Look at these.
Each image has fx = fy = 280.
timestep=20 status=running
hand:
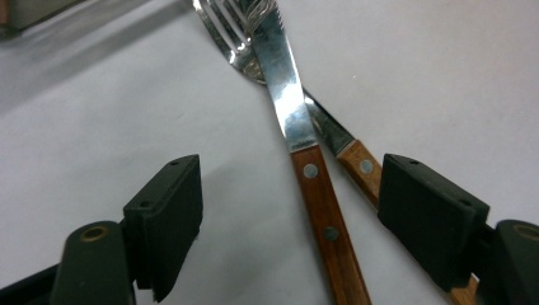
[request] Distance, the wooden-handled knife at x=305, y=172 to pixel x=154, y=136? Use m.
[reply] 0.066 m
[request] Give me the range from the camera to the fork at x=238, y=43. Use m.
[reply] 0.124 m
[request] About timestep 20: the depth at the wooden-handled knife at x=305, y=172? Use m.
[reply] 0.116 m
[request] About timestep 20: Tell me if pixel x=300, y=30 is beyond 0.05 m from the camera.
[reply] Yes
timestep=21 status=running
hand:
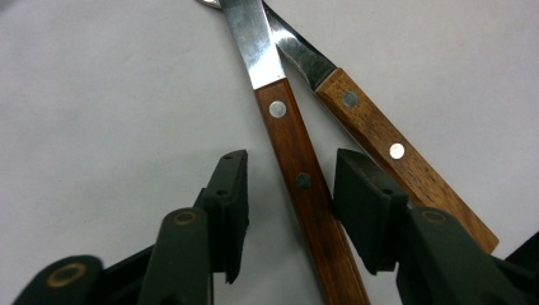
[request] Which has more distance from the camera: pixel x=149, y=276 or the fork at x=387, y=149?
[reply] The fork at x=387, y=149
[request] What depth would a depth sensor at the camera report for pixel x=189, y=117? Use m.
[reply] 0.106 m
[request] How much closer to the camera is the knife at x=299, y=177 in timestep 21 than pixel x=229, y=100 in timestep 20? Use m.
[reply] 0.031 m
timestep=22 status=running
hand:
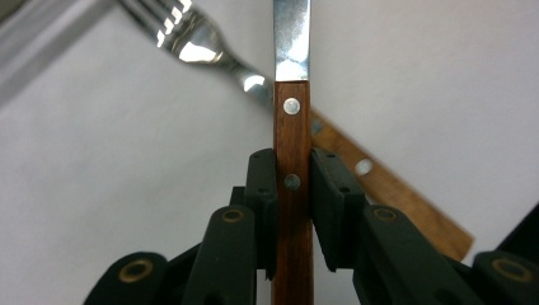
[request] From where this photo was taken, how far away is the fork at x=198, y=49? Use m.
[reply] 0.123 m
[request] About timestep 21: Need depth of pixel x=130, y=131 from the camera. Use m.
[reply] 0.104 m
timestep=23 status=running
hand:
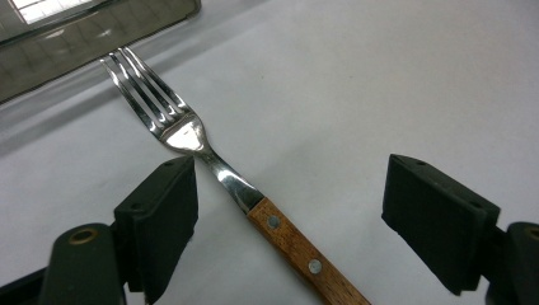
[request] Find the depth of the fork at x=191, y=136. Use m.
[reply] 0.143 m
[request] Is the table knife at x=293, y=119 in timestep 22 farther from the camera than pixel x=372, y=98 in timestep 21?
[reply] No
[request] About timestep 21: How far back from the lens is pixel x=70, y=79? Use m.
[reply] 0.101 m
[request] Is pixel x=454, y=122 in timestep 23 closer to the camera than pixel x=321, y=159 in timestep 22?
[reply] No
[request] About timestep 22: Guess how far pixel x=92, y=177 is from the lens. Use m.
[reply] 0.120 m
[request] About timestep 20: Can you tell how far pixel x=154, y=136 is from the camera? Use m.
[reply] 0.118 m
